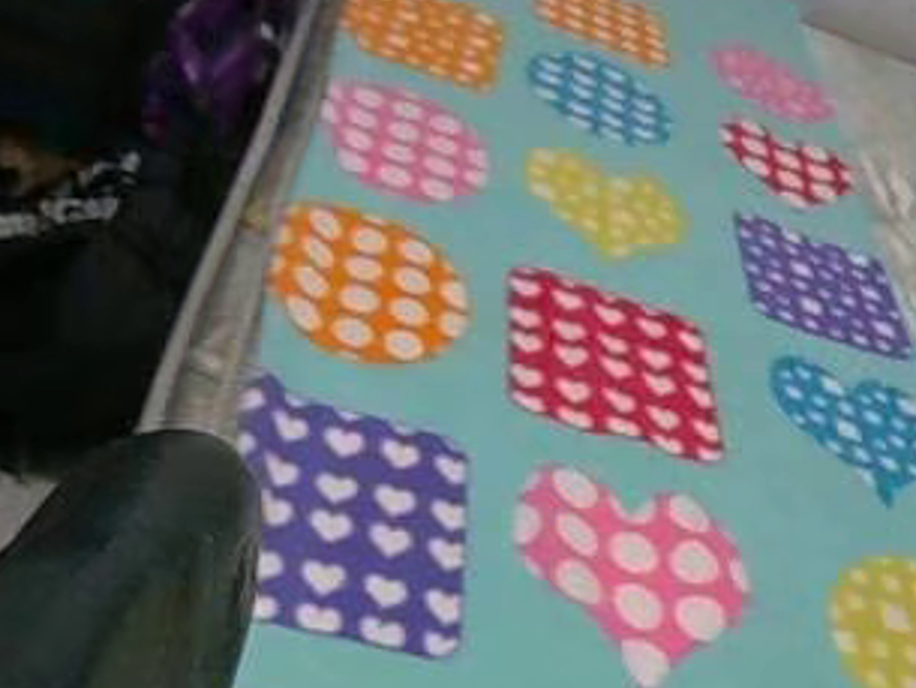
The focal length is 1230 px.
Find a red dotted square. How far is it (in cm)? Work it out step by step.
Position in the image: (605, 362)
Edge pixels: (507, 331), (713, 400)
Apparent span = √((713 - 507)² + (400 - 331)²) = 217 px
Actual span ≈ 13.1 cm
Distance from the camera = focal length · actual span / apparent span = 1230 · 13.1 / 217 = 74.3 cm
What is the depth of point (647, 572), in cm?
61.0
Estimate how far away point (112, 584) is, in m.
0.073
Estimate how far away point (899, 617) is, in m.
0.657
